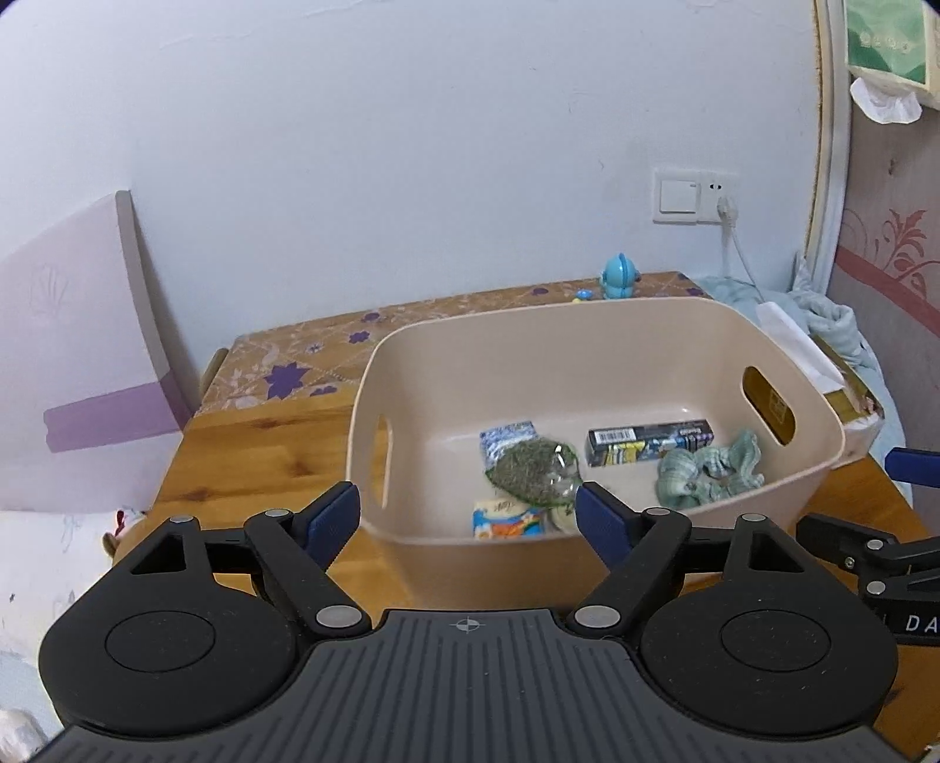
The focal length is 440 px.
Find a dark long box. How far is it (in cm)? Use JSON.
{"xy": [650, 442], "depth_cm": 33.4}
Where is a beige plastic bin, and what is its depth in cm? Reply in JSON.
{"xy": [635, 320], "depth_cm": 34.3}
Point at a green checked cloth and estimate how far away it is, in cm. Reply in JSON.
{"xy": [708, 470], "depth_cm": 30.4}
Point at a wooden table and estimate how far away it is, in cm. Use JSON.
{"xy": [247, 464], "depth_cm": 39.4}
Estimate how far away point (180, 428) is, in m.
0.57
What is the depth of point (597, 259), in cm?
64.1
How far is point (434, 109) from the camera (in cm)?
48.6
